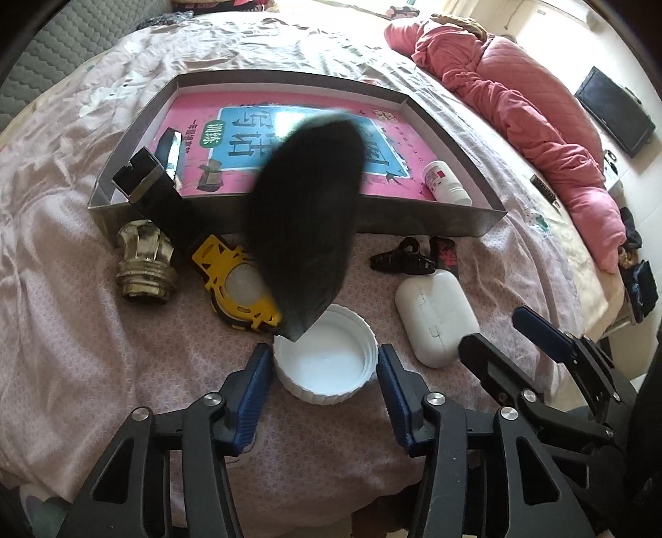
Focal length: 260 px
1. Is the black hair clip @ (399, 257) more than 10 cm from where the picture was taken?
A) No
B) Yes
B
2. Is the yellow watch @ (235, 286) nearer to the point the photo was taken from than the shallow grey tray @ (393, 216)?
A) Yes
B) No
A
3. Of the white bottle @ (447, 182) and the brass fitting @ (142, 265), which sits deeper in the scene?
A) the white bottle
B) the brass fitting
A
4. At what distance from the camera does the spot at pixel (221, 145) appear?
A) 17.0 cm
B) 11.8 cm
A
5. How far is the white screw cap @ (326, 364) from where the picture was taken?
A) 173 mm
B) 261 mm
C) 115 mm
C
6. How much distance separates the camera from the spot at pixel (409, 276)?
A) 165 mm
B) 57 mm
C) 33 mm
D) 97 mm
A
